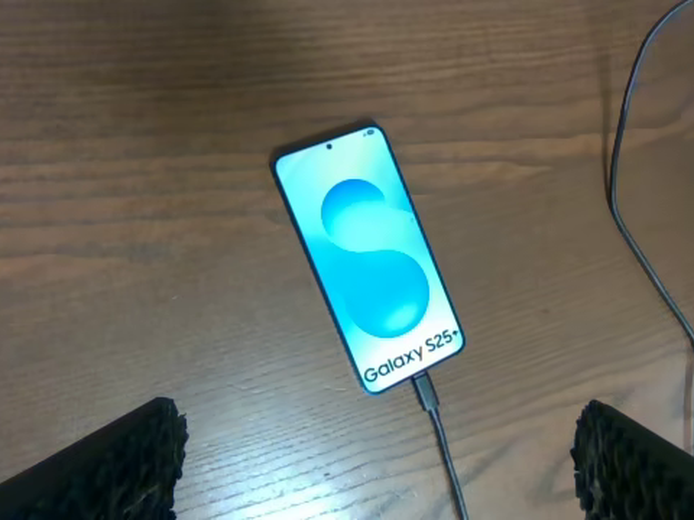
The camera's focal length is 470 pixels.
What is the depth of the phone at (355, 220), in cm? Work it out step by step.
True size ≈ 16.2 cm
Edge pixels: (321, 134), (417, 373)
Apparent size = sqrt((417 - 321)^2 + (373 - 134)^2) = 258 px
Distance from the camera = focal length * true size / apparent size = 470 * 16.2 / 258 = 29.5 cm
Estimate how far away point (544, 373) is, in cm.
33.7
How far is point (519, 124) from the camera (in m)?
0.341
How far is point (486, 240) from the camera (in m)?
0.328
